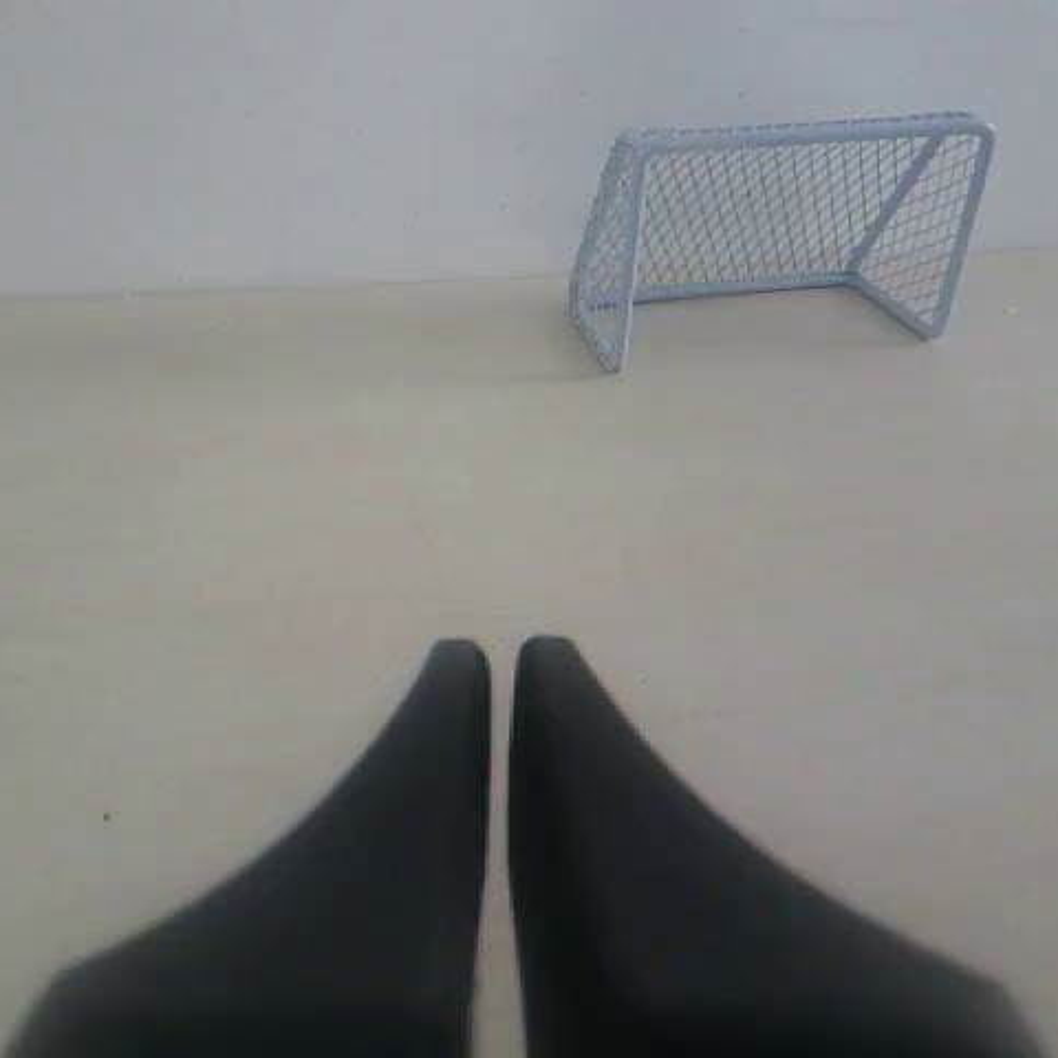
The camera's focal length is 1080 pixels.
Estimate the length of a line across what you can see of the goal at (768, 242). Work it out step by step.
Actual size ≈ 22.3 cm
Edge pixels: (577, 254), (973, 230)
Size in pixels = √((973 − 577)² + (254 − 230)²) = 397 px
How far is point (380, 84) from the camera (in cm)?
63.4
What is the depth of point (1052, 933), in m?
0.306
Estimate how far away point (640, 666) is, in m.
0.398
